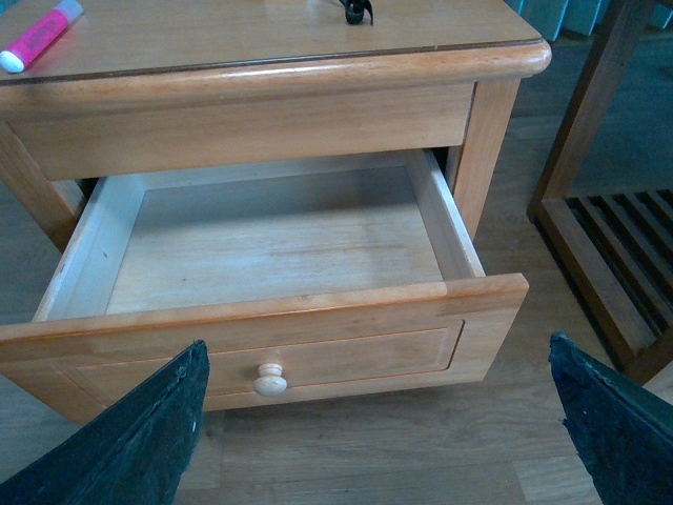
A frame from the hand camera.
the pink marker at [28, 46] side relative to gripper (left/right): left
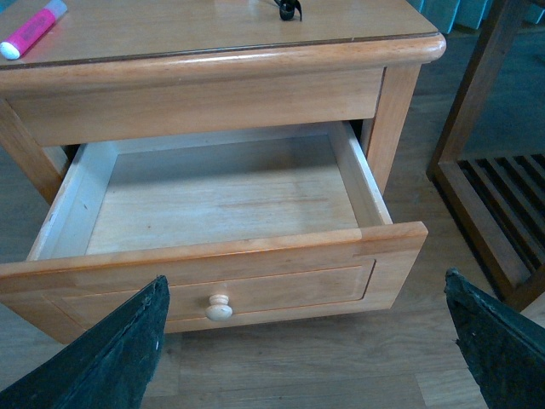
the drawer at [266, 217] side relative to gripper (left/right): left
